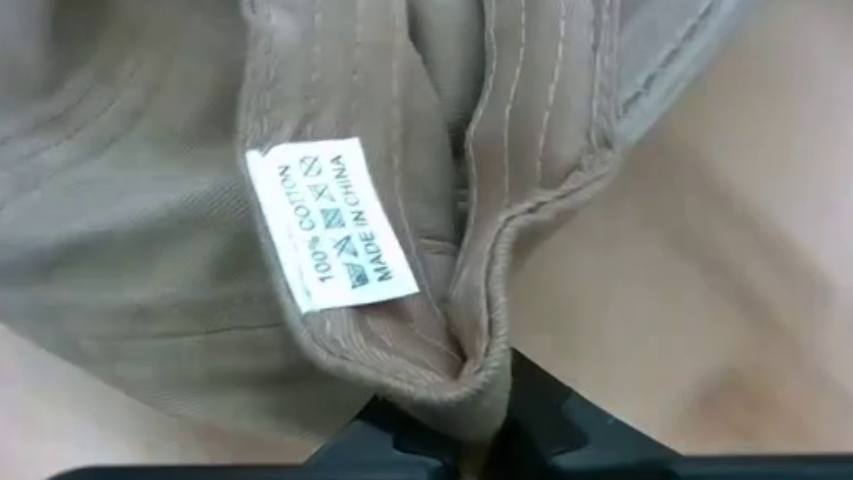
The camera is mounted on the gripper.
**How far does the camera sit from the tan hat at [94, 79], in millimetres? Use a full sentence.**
The z-distance from the camera to the tan hat at [94, 79] is 126 mm.

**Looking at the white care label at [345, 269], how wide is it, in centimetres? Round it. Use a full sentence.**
The estimated width of the white care label at [345, 269] is 2 cm.

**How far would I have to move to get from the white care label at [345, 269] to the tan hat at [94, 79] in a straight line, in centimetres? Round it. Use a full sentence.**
The tan hat at [94, 79] lies at a distance from the white care label at [345, 269] of about 9 cm.

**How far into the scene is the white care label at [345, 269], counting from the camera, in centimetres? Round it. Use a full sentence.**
The white care label at [345, 269] sits 9 cm from the camera.

